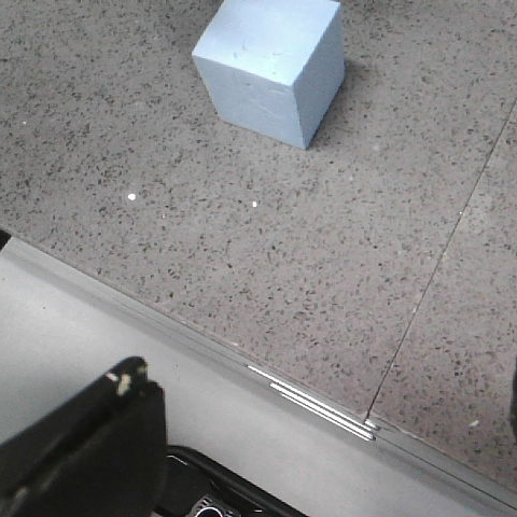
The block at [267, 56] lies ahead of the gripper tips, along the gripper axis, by 0.190 metres.
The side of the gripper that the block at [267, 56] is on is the left.
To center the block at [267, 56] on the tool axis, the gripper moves 0.033 metres left and 0.066 metres up.
